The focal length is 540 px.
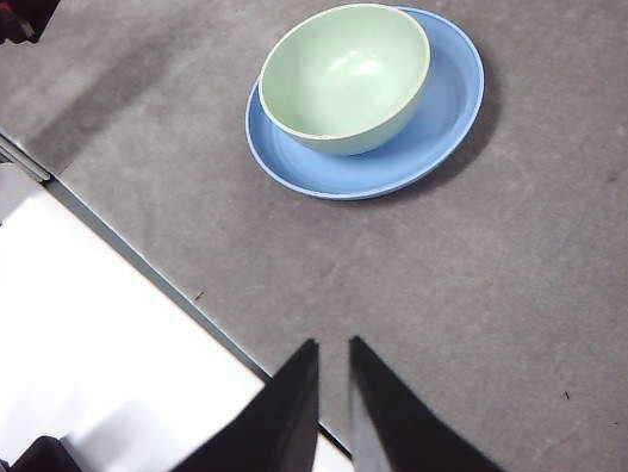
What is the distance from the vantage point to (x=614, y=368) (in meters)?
0.315

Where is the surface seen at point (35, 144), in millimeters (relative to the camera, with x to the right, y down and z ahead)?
(-284, -93, 559)

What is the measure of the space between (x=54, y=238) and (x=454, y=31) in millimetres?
392

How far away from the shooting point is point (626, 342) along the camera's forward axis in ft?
1.050

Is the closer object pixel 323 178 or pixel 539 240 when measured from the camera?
pixel 539 240

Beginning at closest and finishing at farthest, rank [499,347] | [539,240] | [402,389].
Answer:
[402,389], [499,347], [539,240]

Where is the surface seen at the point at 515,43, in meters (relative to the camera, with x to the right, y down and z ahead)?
(0.169, -0.162, 0.446)

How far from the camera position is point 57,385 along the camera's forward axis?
418 mm

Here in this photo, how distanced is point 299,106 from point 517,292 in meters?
0.234

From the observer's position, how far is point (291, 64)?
0.458 metres

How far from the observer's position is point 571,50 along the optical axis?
0.426 meters

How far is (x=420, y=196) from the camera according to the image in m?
0.405

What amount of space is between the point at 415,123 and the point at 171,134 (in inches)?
9.16

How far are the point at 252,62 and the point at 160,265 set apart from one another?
221 millimetres

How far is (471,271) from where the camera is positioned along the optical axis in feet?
1.201

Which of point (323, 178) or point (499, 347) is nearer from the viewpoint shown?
point (499, 347)

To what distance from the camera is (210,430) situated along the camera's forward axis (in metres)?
0.368

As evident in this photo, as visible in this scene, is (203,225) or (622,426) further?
(203,225)

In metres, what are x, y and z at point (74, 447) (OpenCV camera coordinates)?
(-0.169, 0.150, 0.391)

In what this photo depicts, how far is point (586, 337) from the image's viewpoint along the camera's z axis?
0.327m

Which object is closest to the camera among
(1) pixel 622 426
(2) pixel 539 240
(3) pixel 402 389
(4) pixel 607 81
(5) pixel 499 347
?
(3) pixel 402 389

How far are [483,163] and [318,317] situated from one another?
0.553 feet

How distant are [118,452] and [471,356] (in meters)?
0.249
